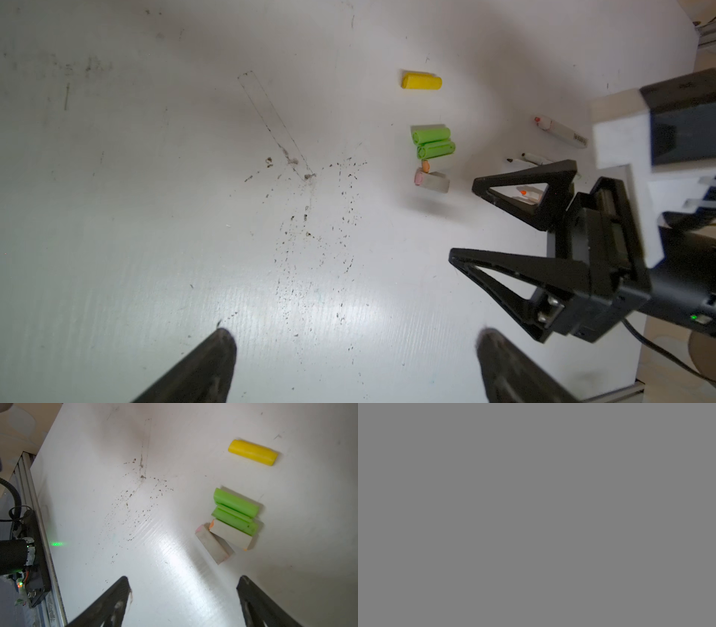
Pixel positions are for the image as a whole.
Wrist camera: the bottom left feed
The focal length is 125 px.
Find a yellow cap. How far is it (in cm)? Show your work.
Position in the image: (252, 452)
Endpoints: (231, 443), (276, 459)
Size in the image = √((276 - 231)² + (459 - 443)²) = 48 px
Actual size ≈ 4.2 cm
Depth = focal length · actual size / size in the image = 125 · 4.2 / 48 = 10.9 cm
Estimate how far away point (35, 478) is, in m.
0.336
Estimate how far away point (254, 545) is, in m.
0.116
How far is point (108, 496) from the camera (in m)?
0.206
